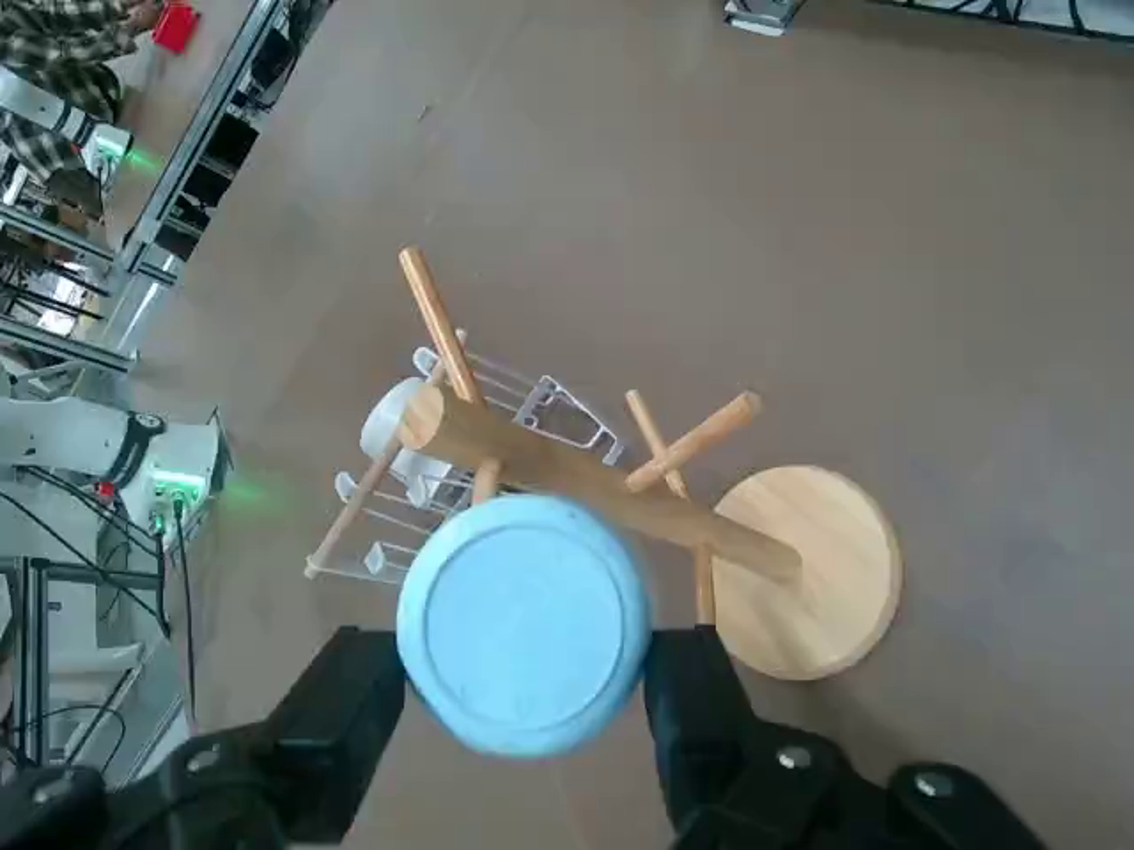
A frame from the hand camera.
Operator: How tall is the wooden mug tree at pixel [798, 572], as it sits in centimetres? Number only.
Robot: 34.2
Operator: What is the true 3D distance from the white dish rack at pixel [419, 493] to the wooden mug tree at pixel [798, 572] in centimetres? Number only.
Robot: 29.8
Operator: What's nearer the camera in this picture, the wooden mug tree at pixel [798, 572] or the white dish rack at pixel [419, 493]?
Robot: wooden mug tree
